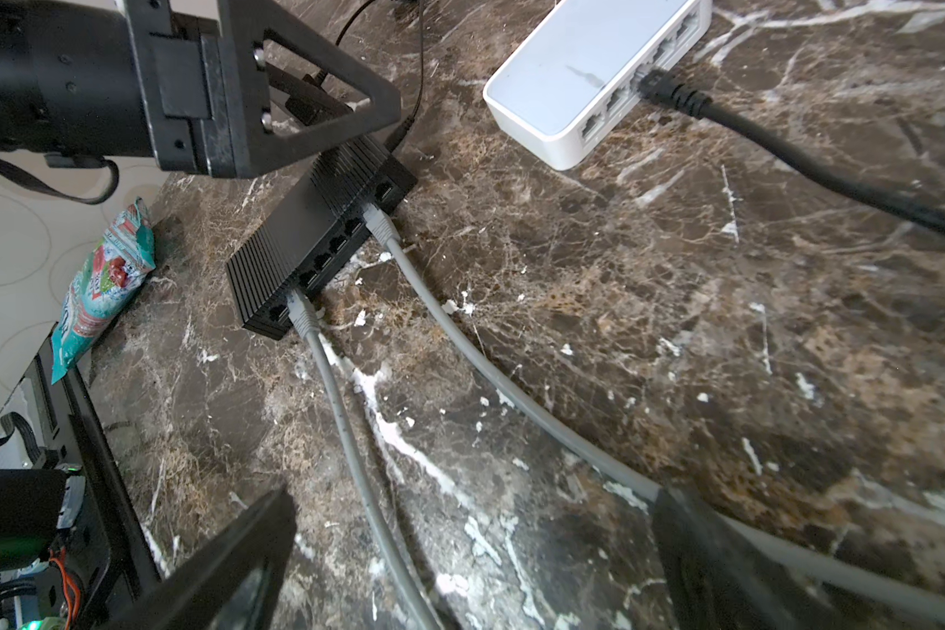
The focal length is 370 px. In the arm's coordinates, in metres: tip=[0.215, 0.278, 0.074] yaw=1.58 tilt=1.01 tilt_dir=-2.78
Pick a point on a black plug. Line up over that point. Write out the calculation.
Black plug: at (667, 94)
Spot straight below the gripper: (550, 499)
Gap right in the picture ≈ 0.073 m
Gap up in the picture ≈ 0.150 m
Picture right, in the arm's axes = (cos(yaw), sin(yaw)) = (cos(1.58), sin(1.58)) = (-0.009, 1.000)
Picture up, in the arm's axes = (-sin(yaw), cos(yaw)) = (-1.000, -0.009)
Move = gap right * picture right + gap up * picture up = 0.073 * (-0.009, 1.000) + 0.150 * (-1.000, -0.009) = (-0.151, 0.072) m
Target = tip + move = (0.215, 0.278) + (-0.151, 0.072) = (0.064, 0.350) m
Distance to move = sqrt((-0.151)^2 + 0.072^2) = 0.167 m
Lined up already (within 0.02 m)? 0.167 >= 0.02, so no
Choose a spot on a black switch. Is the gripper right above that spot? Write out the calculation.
Black switch: at (319, 235)
Spot straight below the gripper: (550, 499)
Gap right in the picture ≈ -0.127 m
Gap up in the picture ≈ 0.138 m
Picture right, in the arm's axes = (cos(yaw), sin(yaw)) = (cos(1.58), sin(1.58)) = (-0.009, 1.000)
Picture up, in the arm's axes = (-sin(yaw), cos(yaw)) = (-1.000, -0.009)
Move = gap right * picture right + gap up * picture up = -0.127 * (-0.009, 1.000) + 0.138 * (-1.000, -0.009) = (-0.137, -0.128) m
Target = tip + move = (0.215, 0.278) + (-0.137, -0.128) = (0.078, 0.150) m
Distance to move = sqrt((-0.137)^2 + (-0.128)^2) = 0.187 m
Lined up (within 0.02 m)? 0.187 >= 0.02, so no
